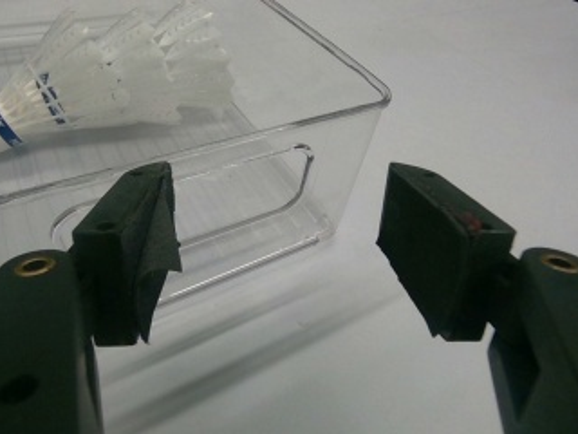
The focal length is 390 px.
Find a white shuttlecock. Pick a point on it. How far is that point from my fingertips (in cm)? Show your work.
Where the fingertips would meet: pixel (277, 200), depth ≈ 10.8 cm
White shuttlecock: pixel (118, 78), depth ≈ 20.5 cm
Ahead = object depth − fingertip depth = 20.5 − 10.8 = 9.7 cm
Right of the fingertips ≈ -7.9 cm
Down from the fingertips ≈ -6.8 cm
Total distance = √(ahead² + right² + down²) = √(9.7² + (-7.9)² + (-6.8)²) = 14.2 cm
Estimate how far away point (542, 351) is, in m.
0.060
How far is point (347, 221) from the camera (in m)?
0.209
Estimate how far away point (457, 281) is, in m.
0.080
